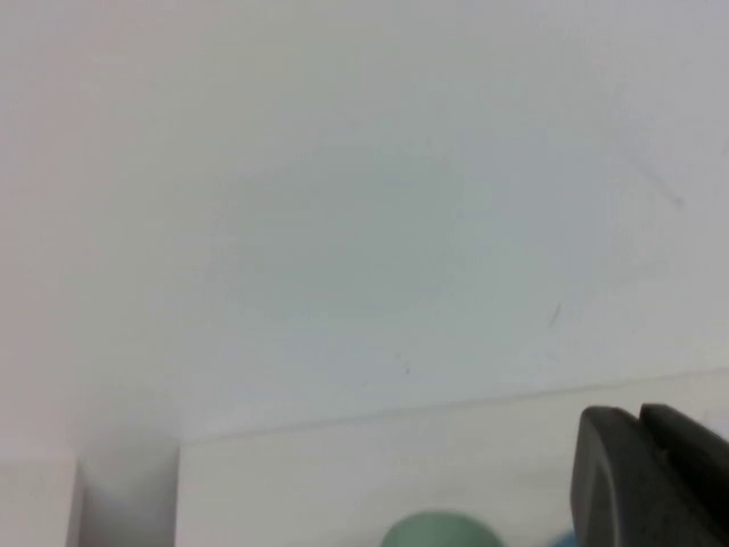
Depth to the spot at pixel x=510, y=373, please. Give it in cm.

roughly 71.4 cm

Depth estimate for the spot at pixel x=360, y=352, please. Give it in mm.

roughly 671 mm

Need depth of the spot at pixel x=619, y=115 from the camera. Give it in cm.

roughly 60.0 cm

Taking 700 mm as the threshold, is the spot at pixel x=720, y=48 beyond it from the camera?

no

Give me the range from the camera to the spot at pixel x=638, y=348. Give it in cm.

roughly 72.1 cm

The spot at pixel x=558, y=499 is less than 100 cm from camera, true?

yes

